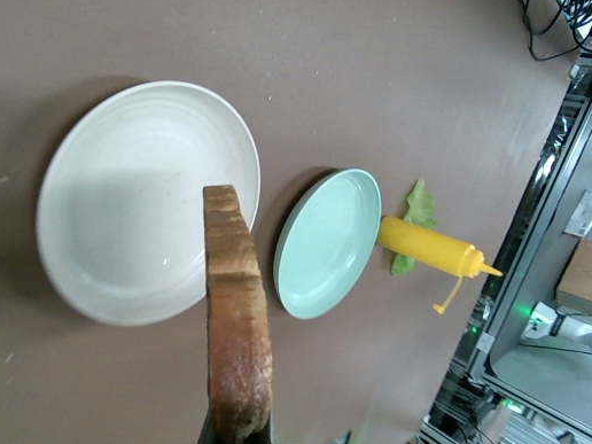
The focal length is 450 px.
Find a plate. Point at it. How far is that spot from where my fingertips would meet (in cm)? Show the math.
Where the fingertips would meet: at (238, 426), depth ~ 16.4 cm
Plate: at (121, 207), depth ~ 35.0 cm
Ahead = object depth - fingertip depth = 35.0 - 16.4 = 18.6 cm
Right of the fingertips ~ -10.4 cm
Down from the fingertips ~ -10.2 cm
Straight-line distance = sqrt(ahead**2 + right**2 + down**2) = sqrt(18.6**2 + (-10.4)**2 + (-10.2)**2) = 23.6 cm
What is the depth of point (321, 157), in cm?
52.5
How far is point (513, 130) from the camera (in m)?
1.013
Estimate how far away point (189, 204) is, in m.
0.400
